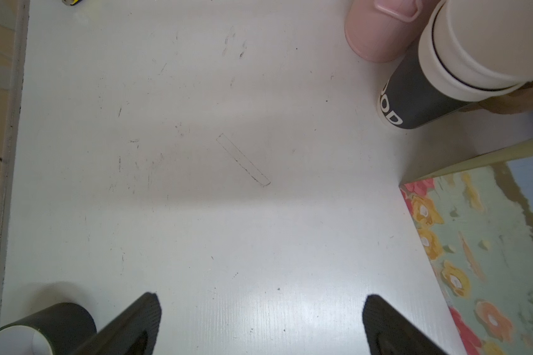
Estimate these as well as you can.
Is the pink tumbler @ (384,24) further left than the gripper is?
Nope.

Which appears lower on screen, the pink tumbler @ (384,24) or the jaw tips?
The jaw tips.

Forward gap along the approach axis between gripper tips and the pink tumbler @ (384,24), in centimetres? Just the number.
22.2

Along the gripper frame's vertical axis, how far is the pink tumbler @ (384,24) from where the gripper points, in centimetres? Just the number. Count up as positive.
13.5

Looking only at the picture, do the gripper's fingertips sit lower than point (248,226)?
Yep.

